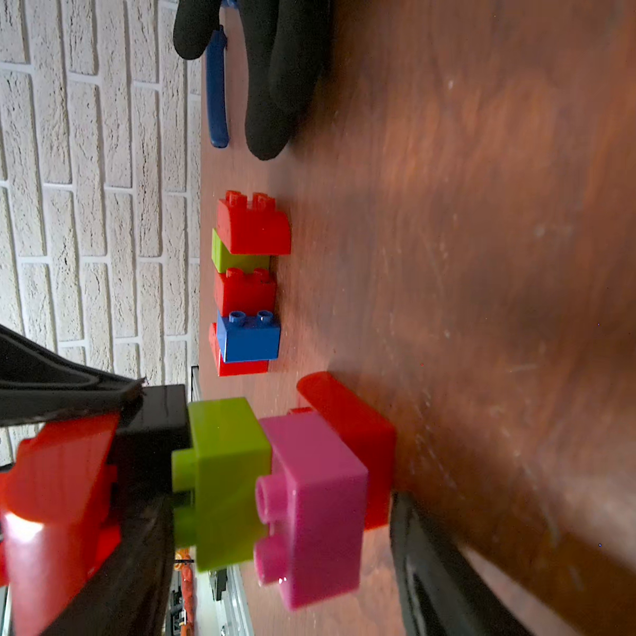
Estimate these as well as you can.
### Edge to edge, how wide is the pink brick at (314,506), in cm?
That'd be about 2.5 centimetres.

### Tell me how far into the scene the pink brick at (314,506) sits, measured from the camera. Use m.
Roughly 0.080 metres from the viewpoint.

